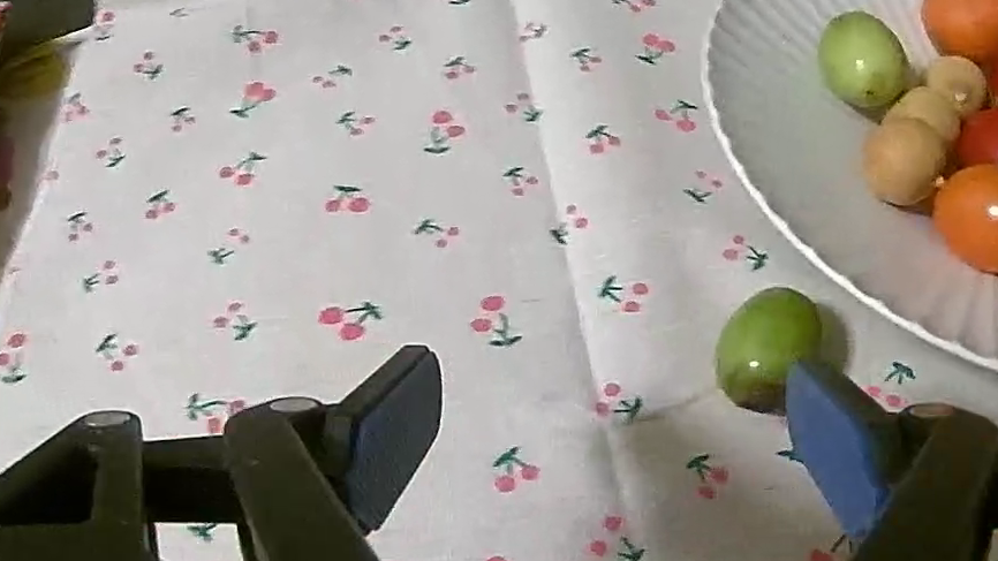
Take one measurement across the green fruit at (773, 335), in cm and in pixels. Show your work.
Actual span ≈ 3.2 cm
Endpoints: (732, 401), (800, 293)
Span in pixels = √((800 - 732)² + (401 - 293)²) = 128 px
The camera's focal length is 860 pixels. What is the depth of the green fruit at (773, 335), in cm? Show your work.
Depth = focal length · actual span / span in pixels = 860 · 3.2 / 128 = 21.5 cm
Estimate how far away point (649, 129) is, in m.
0.285
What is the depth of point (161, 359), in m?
0.217
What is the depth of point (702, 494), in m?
0.200
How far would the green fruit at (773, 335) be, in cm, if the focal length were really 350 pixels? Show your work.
Depth = focal length · actual span / span in pixels = 350 · 3.2 / 128 = 8.8 cm
